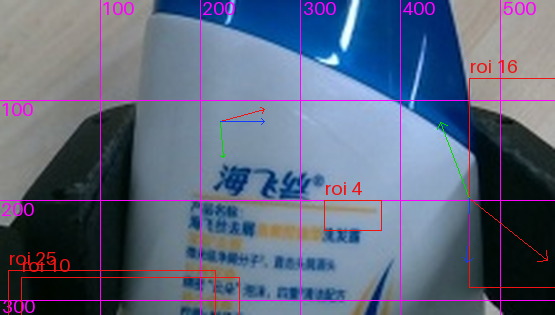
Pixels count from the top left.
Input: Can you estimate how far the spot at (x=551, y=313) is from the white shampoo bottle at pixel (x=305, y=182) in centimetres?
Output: around 3.8 centimeters
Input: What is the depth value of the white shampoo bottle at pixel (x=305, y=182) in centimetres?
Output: around 6.4 centimeters
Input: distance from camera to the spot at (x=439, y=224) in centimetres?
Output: around 7.1 centimeters
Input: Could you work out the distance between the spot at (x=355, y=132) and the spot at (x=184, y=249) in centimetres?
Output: around 2.5 centimeters
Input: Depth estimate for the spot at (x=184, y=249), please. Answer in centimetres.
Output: around 6.6 centimeters
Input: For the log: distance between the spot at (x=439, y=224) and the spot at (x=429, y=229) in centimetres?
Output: around 0.2 centimeters
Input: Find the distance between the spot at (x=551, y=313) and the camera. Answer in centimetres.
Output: around 7.4 centimeters
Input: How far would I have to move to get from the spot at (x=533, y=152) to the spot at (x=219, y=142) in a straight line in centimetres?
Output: around 4.7 centimeters
